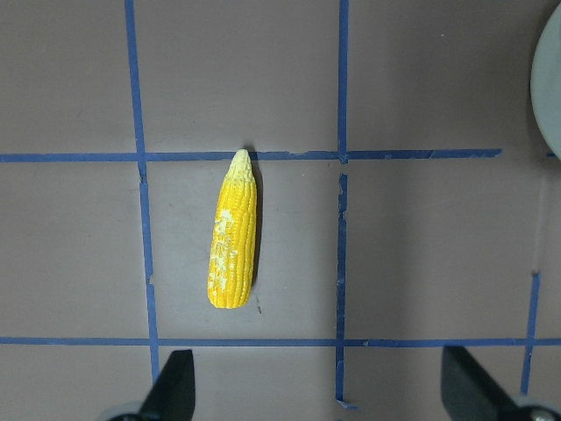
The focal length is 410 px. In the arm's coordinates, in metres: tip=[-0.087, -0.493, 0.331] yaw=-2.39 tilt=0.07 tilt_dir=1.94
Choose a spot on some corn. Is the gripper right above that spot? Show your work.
Corn: pixel (232, 249)
Where the gripper would land: (300, 211)
Offset right in the image ≈ -0.078 m
Offset up in the image ≈ -0.038 m
Image right, in the arm's axes = (cos(yaw), sin(yaw)) = (cos(-2.39), sin(-2.39)) = (-0.731, -0.683)
Image up, in the arm's axes = (-sin(yaw), cos(yaw)) = (0.683, -0.731)
Move = offset right * image right + offset up * image up = -0.078 * (-0.731, -0.683) + (-0.038) * (0.683, -0.731) = (0.031, 0.081) m
Target = tip + move = (-0.087, -0.493) + (0.031, 0.081) = (-0.056, -0.412) m
Distance to move = sqrt(0.031^2 + 0.081^2) = 0.087 m
Lined up (within 0.02 m)? 0.087 >= 0.02, so no
